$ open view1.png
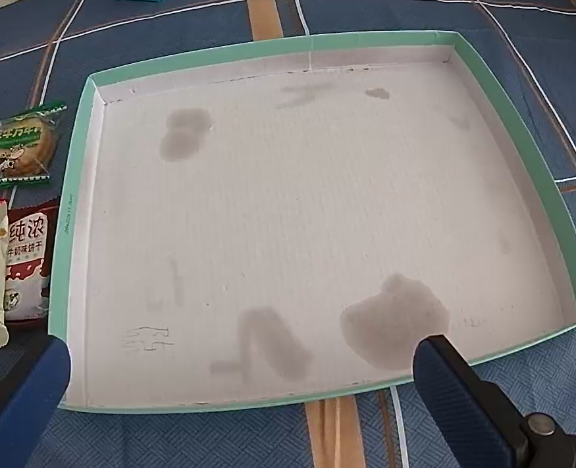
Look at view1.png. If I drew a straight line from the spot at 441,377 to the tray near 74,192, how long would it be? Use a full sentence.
The estimated distance from the tray near 74,192 to the spot at 441,377 is 222 millimeters.

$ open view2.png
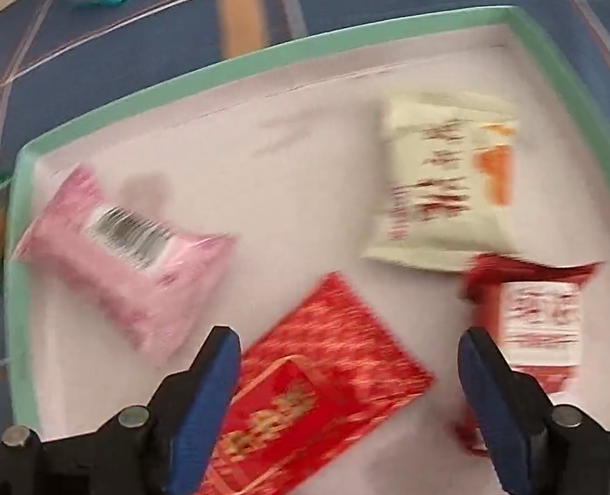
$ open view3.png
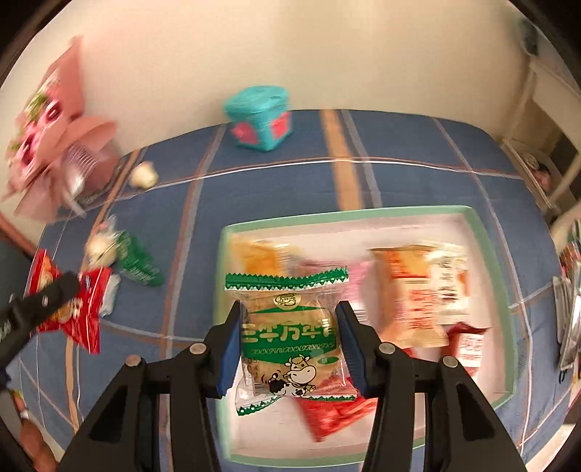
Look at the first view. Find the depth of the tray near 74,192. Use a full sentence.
The tray near 74,192 lies at roughly 222 millimeters from the camera.

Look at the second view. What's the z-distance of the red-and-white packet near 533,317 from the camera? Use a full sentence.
The red-and-white packet near 533,317 lies at roughly 138 millimeters from the camera.

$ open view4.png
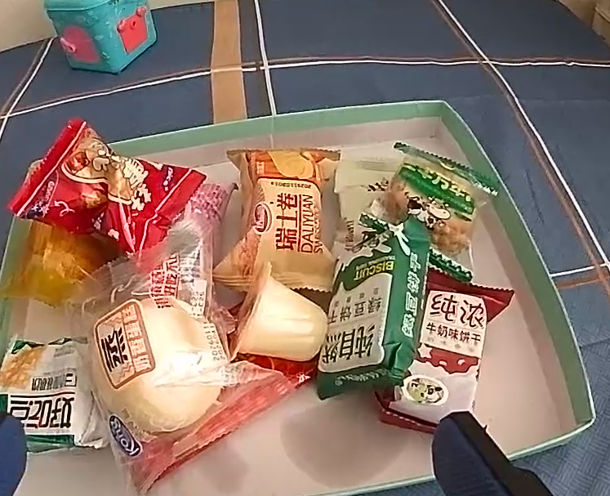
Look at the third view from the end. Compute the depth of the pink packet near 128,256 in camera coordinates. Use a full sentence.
From the lens, the pink packet near 128,256 is about 161 millimeters away.

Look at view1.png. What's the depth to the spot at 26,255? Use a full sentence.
In camera coordinates, the spot at 26,255 has a depth of 206 millimeters.

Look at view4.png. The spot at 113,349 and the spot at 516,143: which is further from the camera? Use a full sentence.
As for the spot at 113,349 and the spot at 516,143, the farther away is the spot at 516,143.

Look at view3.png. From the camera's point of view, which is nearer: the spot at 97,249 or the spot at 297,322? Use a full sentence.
Checking the spot at 97,249 against the spot at 297,322, the one with less depth is the spot at 297,322.

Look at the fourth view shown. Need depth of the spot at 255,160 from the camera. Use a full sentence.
From where the picture was taken, the spot at 255,160 is about 288 millimeters away.

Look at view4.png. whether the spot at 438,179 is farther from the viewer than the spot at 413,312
Yes.

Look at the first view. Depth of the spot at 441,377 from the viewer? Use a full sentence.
The distance between the camera and the spot at 441,377 comes out to 90 millimeters.

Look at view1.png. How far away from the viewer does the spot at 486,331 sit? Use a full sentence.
The distance between the camera and the spot at 486,331 comes out to 207 millimeters.

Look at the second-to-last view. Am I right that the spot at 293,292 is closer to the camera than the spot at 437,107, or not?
Yes.

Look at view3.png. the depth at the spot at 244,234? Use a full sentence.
In camera coordinates, the spot at 244,234 has a depth of 237 millimeters.

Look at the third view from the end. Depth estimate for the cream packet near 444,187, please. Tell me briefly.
The cream packet near 444,187 sits 166 millimeters from the camera.

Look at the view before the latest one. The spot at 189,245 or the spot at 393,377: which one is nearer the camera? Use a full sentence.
Comparing how far the spot at 189,245 and the spot at 393,377 are from the camera, the nearer is the spot at 393,377.

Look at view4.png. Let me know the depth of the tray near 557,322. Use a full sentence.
Measured from the camera, the tray near 557,322 is 237 millimeters away.

